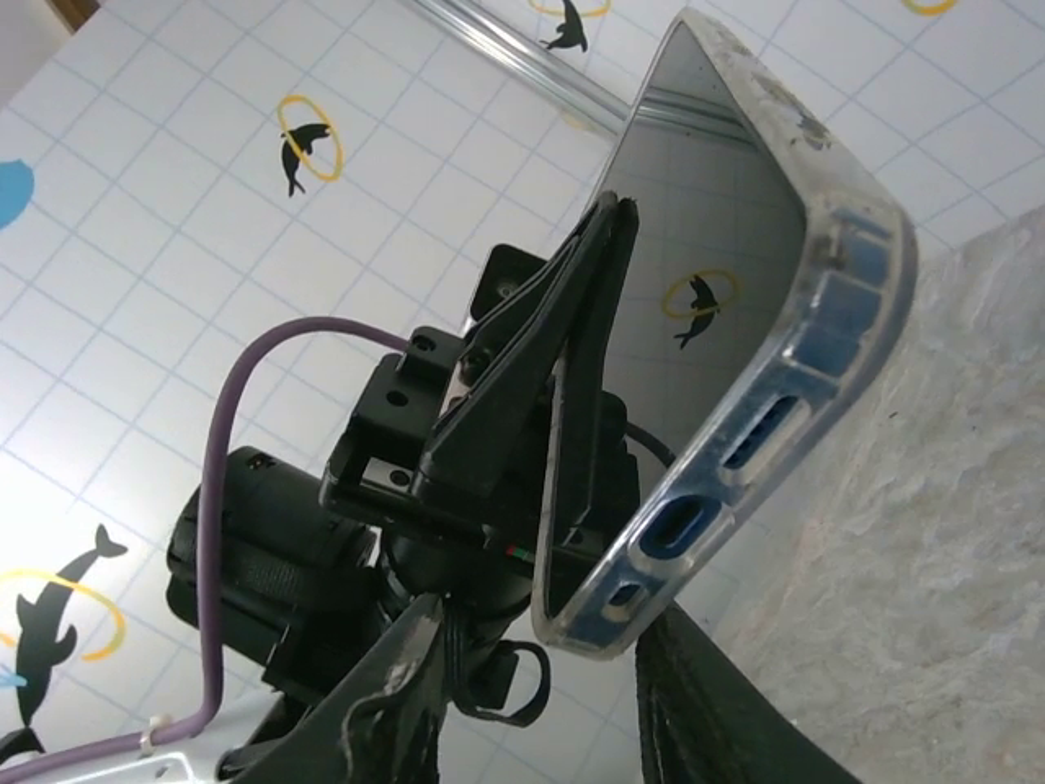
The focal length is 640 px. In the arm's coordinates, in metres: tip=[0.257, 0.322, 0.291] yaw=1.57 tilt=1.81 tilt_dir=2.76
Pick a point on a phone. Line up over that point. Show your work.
Phone: pixel (738, 407)
Spot straight below the gripper: (557, 635)
Error right in the image ≈ 0.039 m
Error up in the image ≈ -0.025 m (measured parallel to the ground, though from here the point appears above the landing spot)
Image right, in the arm's axes = (cos(yaw), sin(yaw)) = (cos(1.57), sin(1.57)) = (0.001, 1.000)
Image up, in the arm's axes = (-sin(yaw), cos(yaw)) = (-1.000, 0.001)
Move = error right · image right + error up · image up = 0.039 · (0.001, 1.000) + (-0.025) · (-1.000, 0.001) = (0.025, 0.039) m
Goal = tip + move = (0.257, 0.322) + (0.025, 0.039) = (0.282, 0.361) m
Distance to move = √(0.025² + 0.039²) = 0.046 m
Lined up before the move (within 0.02 m)? 0.046 ≥ 0.02, so no
